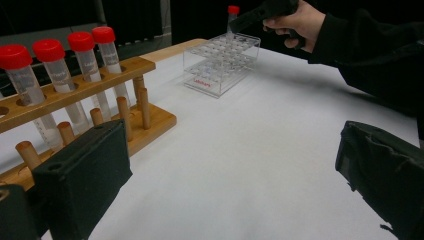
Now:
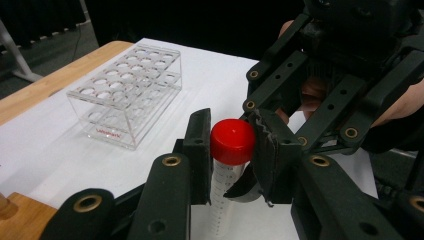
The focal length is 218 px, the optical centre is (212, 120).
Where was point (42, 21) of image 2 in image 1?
[130, 30]
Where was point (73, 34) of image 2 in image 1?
[150, 43]
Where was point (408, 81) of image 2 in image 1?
moved
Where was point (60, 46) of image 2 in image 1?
[139, 51]
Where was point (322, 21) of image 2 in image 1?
out of view
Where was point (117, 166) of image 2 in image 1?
[205, 104]
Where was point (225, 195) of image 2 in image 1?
moved
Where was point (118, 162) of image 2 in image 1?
[206, 102]
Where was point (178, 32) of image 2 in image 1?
hidden
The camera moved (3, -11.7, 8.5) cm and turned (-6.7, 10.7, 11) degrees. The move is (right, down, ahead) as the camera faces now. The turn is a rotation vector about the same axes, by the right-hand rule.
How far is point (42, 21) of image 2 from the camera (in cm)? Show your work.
In image 1: (130, 30)
Lens distortion: small
With the camera's turn undone = (130, 30) rotated by (6.7, -10.7, -11) degrees = (51, 12)
Parallax in x = 51 − 42 = 9 px, too small to triangulate
Estimated depth ≈ 186.9 cm
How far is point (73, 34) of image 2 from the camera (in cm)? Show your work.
In image 1: (150, 43)
Lens distortion: small
With the camera's turn undone = (150, 43) rotated by (6.7, -10.7, -11) degrees = (80, 25)
Parallax in y = 25 − 34 = -9 px, too small to triangulate
Estimated depth ≈ 206.2 cm
